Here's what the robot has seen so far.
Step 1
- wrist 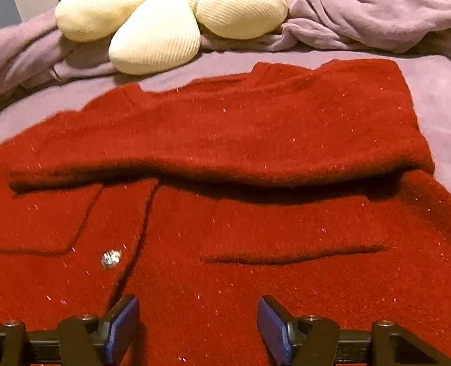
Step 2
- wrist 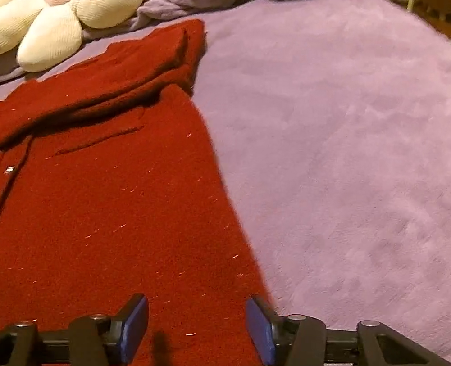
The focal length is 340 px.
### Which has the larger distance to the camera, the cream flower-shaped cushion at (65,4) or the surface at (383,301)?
The cream flower-shaped cushion at (65,4).

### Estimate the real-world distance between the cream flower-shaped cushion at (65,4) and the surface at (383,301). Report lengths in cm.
87.3 centimetres.

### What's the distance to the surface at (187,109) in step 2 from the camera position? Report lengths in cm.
33.1 centimetres.

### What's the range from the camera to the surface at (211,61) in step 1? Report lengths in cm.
53.8 centimetres.

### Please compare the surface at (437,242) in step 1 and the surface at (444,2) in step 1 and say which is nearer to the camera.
The surface at (437,242) in step 1.

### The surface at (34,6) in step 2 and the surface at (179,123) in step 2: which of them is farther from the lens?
The surface at (34,6) in step 2.

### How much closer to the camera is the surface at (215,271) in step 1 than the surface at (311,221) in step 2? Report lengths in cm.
4.2 centimetres.

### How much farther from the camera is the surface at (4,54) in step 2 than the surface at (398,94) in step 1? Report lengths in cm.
41.3 centimetres.

